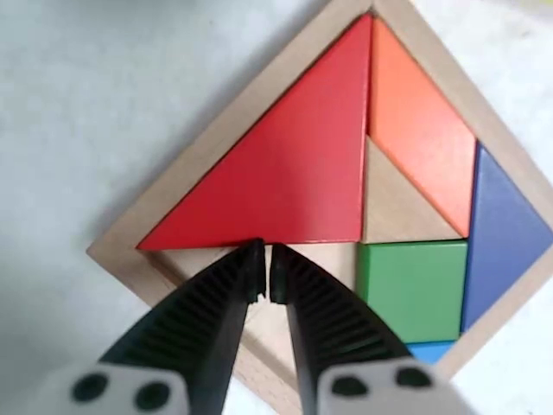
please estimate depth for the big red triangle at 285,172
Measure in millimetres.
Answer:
Roughly 119 mm.
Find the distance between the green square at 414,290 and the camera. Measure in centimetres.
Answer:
Close to 13.1 cm.
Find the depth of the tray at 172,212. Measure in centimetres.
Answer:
Depth: 11.7 cm.
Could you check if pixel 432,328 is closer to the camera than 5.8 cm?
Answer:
no
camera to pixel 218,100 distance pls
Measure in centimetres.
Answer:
The depth is 12.0 cm.
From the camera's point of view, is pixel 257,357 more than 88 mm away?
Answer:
yes
